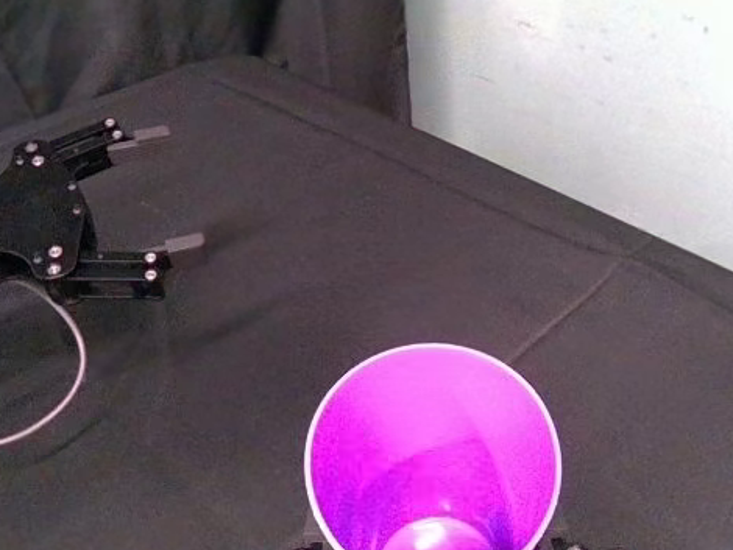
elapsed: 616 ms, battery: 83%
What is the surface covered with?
The surface is covered with a dark cloth.
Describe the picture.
A bright pink-purple cup with a white rim is in the foreground, with a black robotic gripper at the left over a dark cloth and a pale wall behind.
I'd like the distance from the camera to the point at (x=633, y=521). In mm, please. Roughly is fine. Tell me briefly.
Maybe 278mm.
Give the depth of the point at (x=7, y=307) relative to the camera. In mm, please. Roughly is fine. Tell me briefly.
About 450mm from the camera.
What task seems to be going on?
A robot seems to be handling a cup, with another gripper nearby.
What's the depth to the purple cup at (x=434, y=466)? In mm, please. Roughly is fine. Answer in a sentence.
The camera is 184mm from the purple cup at (x=434, y=466).
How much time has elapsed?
The elapsed time is 616 ms.
